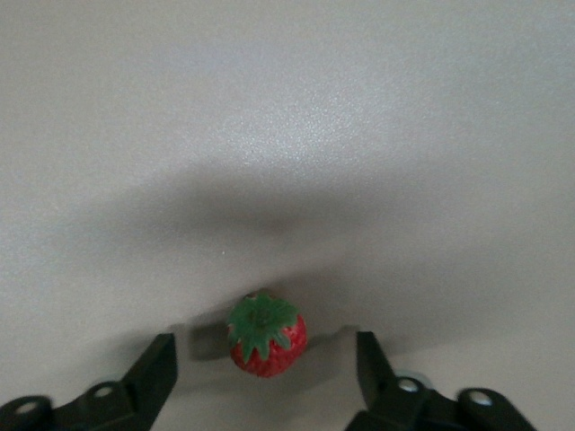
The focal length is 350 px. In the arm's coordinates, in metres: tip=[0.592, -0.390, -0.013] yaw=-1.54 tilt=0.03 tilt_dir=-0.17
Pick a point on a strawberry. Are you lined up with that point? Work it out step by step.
Strawberry: at (266, 327)
Spot straight below the gripper: (266, 343)
Gap right in the picture ≈ 0.002 m
Gap up in the picture ≈ 0.018 m
Picture right, in the arm's axes = (cos(yaw), sin(yaw)) = (cos(-1.54), sin(-1.54)) = (0.031, -1.000)
Picture up, in the arm's axes = (-sin(yaw), cos(yaw)) = (1.000, 0.031)
Move = gap right × picture right + gap up × picture up = 0.002 × (0.031, -1.000) + 0.018 × (1.000, 0.031) = (0.018, -0.001) m
Goal = tip + move = (0.592, -0.390) + (0.018, -0.001) = (0.610, -0.391) m
Distance to move = √(0.018² + (-0.001)²) = 0.018 m
Lined up (within 0.02 m)? 0.018 < 0.02, so yes
